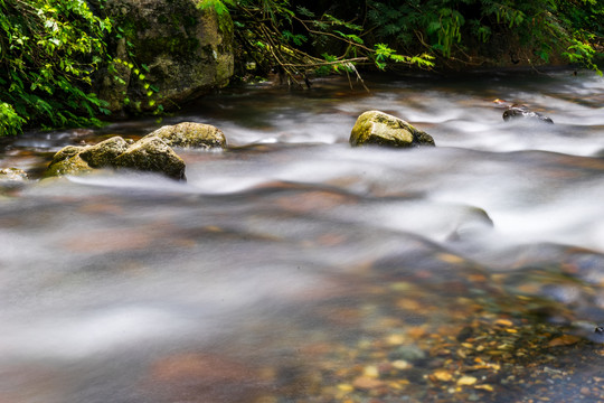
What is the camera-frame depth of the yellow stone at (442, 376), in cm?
187.7
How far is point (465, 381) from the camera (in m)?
1.836
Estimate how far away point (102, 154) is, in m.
4.438
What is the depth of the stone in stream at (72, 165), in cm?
440.6
